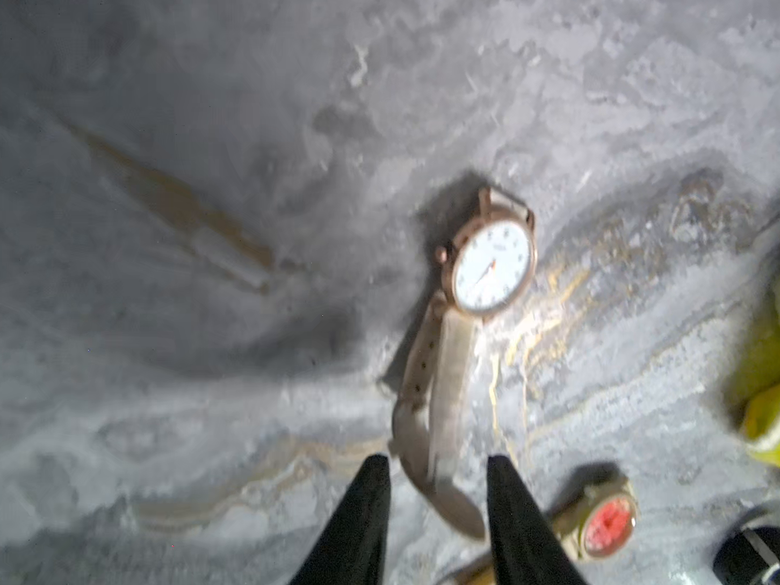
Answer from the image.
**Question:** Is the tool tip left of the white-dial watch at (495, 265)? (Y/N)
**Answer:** Y

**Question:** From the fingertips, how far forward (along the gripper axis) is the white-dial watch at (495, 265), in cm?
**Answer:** 3.4 cm

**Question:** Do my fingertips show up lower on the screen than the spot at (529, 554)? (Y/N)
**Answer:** N

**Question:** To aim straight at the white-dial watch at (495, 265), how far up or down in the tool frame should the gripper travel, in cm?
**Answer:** up by 4.2 cm

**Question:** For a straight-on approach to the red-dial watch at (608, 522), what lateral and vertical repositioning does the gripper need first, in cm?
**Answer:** right by 7.4 cm, down by 7.5 cm

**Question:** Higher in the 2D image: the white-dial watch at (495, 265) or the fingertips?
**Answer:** the white-dial watch at (495, 265)

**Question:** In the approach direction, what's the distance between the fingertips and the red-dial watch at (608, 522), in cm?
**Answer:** 3.3 cm

